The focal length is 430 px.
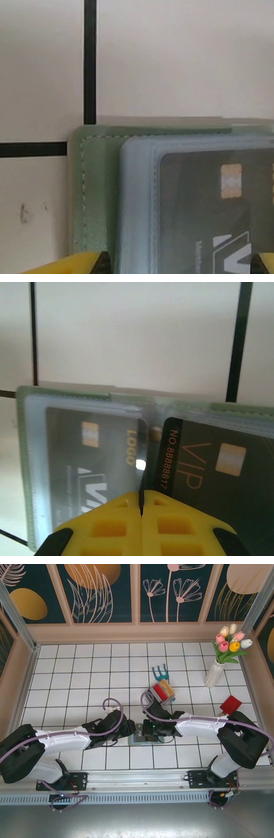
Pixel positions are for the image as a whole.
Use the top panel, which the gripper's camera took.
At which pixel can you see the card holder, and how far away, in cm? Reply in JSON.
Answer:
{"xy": [92, 173], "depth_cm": 12.4}

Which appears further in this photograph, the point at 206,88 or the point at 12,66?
the point at 206,88

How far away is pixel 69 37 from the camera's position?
125mm

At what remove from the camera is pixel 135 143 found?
12.5cm

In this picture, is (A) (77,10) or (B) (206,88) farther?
(B) (206,88)

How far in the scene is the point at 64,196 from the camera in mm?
125

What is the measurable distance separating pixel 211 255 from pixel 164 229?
0.020 meters

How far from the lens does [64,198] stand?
125 mm

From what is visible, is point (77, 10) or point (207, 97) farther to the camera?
point (207, 97)

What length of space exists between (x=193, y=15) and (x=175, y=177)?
56 millimetres

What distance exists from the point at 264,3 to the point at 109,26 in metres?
0.067

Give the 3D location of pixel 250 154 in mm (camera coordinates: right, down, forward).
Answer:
(39, 6, 144)

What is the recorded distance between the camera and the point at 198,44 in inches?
5.74

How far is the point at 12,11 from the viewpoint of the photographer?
11.7cm

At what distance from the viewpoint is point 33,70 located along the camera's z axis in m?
0.120

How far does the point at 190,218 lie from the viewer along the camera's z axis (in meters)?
0.133

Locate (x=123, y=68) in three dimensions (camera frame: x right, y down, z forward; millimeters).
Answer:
(-4, -21, 133)
